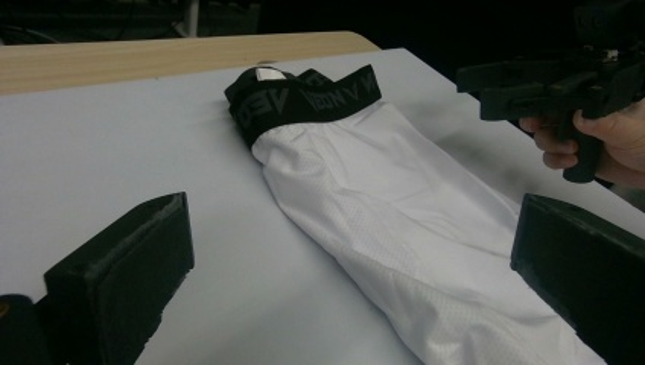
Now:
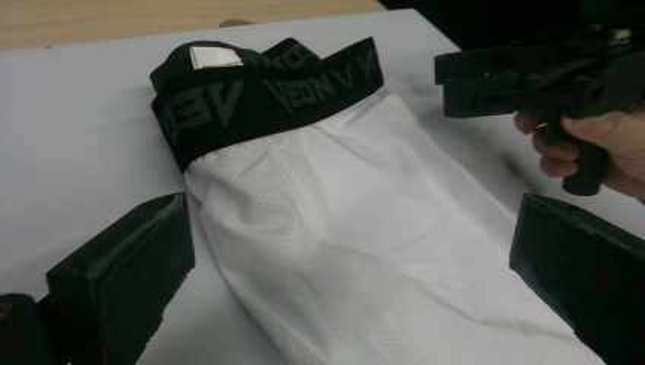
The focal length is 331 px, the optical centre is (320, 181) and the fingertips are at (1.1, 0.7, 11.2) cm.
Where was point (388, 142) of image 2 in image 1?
[387, 134]
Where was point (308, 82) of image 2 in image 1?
[327, 95]
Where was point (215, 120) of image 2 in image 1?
[273, 110]
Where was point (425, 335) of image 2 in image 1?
[418, 244]
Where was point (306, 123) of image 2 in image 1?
[328, 120]
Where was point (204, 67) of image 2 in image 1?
[264, 80]
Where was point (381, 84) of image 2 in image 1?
[379, 97]
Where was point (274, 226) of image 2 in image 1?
[313, 172]
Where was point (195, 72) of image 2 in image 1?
[259, 82]
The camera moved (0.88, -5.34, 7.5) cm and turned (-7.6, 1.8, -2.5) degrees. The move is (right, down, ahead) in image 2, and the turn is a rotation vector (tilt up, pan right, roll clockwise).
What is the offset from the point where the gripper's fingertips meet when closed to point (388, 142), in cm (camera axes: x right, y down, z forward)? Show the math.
Match in image 1: (387, 134)
Lens distortion: small
With the camera's turn undone = (387, 134) rotated by (7.6, -1.8, 2.5) degrees = (381, 91)
Shift in y = 91 - 142 = -51 px
Pixels from centre = 91 - 181 = -90 px
Depth = (focal length * move down - pixels from centre * move ahead) / shift = (331 * (-5.34) - (-90) * 7.5) / (-51) = (-1767.54 - (-675)) / (-51) = -1092.54 / (-51) = 21.4 cm
Right of the camera = (x - centre x) * depth / focal length = (388 - 320) * 21.4 / 331 = 4.4 cm
Down from the camera = (y - centre y) * depth / focal length = (142 - 181) * 21.4 / 331 = -2.5 cm
From the fingertips = (right, down, depth) - fingertips = (4.4, -2.5, 21.4) - (1.1, 0.7, 11.2) = (3.3, -3.2, 10.2) cm
Between the fingers? no
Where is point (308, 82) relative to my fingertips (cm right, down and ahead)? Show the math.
Match in image 1: (327, 95)
Lens distortion: small
With the camera's turn undone = (327, 95) rotated by (7.6, -1.8, 2.5) degrees = (322, 46)
Shift in y = 46 - 82 = -36 px
Pixels from centre = 46 - 181 = -135 px
Depth = (focal length * move down - pixels from centre * move ahead) / shift = (331 * (-5.34) - (-135) * 7.5) / (-36) = (-1767.54 - (-1012.5)) / (-36) = -755.04 / (-36) = 21.0 cm
Right of the camera = (x - centre x) * depth / focal length = (308 - 320) * 21.0 / 331 = -0.8 cm
Down from the camera = (y - centre y) * depth / focal length = (82 - 181) * 21.0 / 331 = -6.3 cm
From the fingertips = (right, down, depth) - fingertips = (-0.8, -6.3, 21.0) - (1.1, 0.7, 11.2) = (-1.9, -7.0, 9.8) cm
Between the fingers? no
